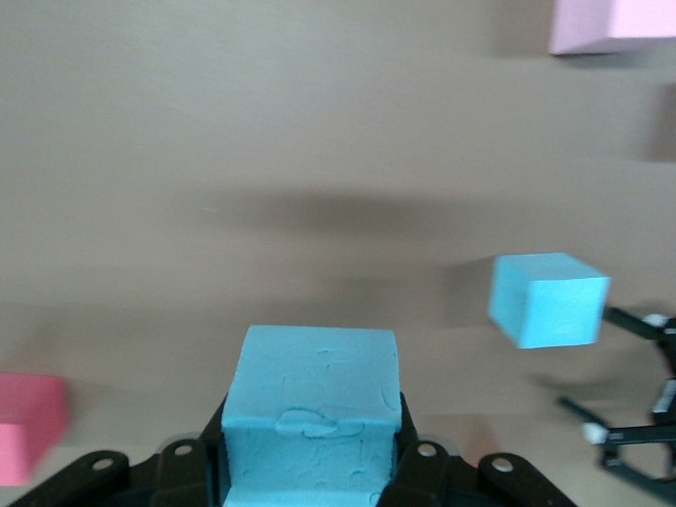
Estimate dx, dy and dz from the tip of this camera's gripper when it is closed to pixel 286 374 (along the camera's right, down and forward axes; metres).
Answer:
(-0.009, -0.022, -0.023)

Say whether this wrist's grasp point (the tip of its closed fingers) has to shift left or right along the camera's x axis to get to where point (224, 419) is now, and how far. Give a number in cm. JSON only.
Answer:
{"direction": "left", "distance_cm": 2.5}

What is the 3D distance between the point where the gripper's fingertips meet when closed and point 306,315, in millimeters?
198

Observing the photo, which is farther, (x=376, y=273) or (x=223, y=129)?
(x=376, y=273)

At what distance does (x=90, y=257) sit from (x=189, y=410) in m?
0.17

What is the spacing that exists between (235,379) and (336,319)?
228 millimetres

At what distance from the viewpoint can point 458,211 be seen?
1.117 ft

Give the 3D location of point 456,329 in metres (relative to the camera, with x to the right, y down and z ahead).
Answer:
(0.107, 0.066, 0.378)

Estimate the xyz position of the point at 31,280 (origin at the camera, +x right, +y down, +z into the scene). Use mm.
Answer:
(-251, 18, 328)

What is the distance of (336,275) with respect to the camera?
13.81 inches

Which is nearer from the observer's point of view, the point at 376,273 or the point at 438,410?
the point at 376,273

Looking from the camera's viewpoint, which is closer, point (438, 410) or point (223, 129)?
point (223, 129)

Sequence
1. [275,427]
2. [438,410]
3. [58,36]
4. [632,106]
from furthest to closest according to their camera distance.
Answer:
[438,410] > [632,106] > [58,36] > [275,427]

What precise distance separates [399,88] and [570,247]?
0.21 metres

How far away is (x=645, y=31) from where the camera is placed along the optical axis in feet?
0.80

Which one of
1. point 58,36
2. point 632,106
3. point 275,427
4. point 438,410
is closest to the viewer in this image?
point 275,427

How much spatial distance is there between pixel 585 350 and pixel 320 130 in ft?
1.08

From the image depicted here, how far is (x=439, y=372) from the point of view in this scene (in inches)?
15.47

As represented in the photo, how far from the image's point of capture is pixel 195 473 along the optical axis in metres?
0.10

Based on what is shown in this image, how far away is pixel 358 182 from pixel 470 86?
0.11m

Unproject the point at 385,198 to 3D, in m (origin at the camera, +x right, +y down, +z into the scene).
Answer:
(0.035, -0.049, 0.332)

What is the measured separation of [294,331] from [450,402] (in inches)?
11.56

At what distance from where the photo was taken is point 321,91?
0.30m

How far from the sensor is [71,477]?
3.92 inches

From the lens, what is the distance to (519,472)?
103mm

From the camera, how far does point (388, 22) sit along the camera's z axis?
0.950 ft

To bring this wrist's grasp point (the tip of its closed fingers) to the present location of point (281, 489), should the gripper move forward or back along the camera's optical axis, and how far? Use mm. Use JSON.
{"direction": "back", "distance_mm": 37}
